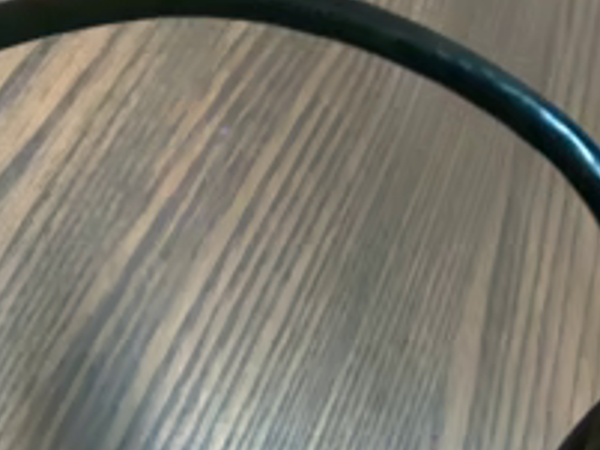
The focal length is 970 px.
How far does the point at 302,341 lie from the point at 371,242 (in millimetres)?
34

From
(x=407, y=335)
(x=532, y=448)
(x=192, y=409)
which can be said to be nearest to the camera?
(x=192, y=409)

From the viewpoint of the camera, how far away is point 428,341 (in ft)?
0.791

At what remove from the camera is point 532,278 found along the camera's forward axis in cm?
27.8

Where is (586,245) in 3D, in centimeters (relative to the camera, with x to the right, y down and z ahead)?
(9.1, 0.7, 30.1)

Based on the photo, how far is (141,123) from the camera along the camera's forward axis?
193 mm

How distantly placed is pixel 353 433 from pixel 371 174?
0.062m

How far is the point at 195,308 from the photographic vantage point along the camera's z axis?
0.636 ft

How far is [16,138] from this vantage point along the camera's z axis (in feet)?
0.568

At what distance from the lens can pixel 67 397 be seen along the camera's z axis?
17.2 cm

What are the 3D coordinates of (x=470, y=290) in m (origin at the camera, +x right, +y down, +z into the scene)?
(0.045, 0.017, 0.256)

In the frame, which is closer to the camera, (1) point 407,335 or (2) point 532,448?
(1) point 407,335

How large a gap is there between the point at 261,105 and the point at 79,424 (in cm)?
8.0

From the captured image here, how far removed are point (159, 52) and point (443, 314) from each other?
0.329 feet

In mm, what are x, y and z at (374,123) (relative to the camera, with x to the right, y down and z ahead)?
(19, -25, 241)

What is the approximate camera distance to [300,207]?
0.218 metres

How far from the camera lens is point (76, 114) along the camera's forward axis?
0.599ft

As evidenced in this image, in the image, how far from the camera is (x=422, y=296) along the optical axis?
0.243m

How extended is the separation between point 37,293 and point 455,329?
4.60 inches

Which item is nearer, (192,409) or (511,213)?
(192,409)

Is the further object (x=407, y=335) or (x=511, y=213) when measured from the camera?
(x=511, y=213)

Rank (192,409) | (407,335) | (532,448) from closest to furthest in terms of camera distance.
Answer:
(192,409) < (407,335) < (532,448)
